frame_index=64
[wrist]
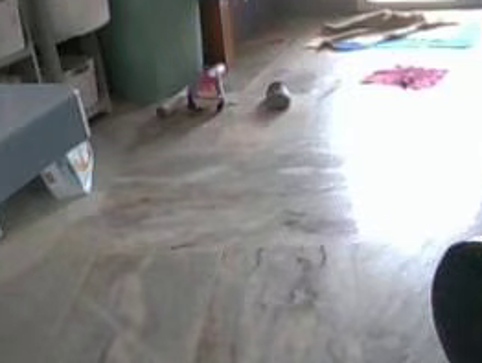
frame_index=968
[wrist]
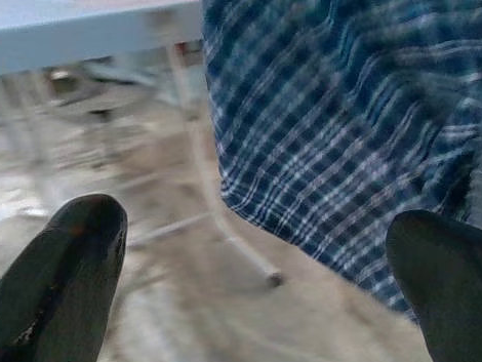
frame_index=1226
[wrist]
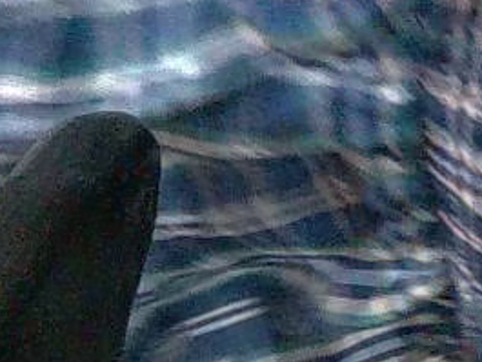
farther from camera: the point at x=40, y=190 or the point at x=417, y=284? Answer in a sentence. The farther one is the point at x=417, y=284.
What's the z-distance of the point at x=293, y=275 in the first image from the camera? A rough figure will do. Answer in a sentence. It's 1.6 m away.
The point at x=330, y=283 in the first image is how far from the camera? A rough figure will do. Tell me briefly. 1.6 m from the camera.
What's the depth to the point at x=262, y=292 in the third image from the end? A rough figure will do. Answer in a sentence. The camera is 1.5 m from the point at x=262, y=292 in the third image from the end.
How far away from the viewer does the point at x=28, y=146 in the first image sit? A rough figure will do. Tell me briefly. 0.6 m.
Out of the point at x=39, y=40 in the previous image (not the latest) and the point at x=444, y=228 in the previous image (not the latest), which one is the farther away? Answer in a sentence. That's the point at x=39, y=40 in the previous image (not the latest).
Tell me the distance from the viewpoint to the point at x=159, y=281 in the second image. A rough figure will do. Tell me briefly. Approximately 1.0 m.
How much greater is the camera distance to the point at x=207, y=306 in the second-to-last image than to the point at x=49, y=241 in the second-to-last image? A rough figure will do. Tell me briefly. 0.9 m farther.
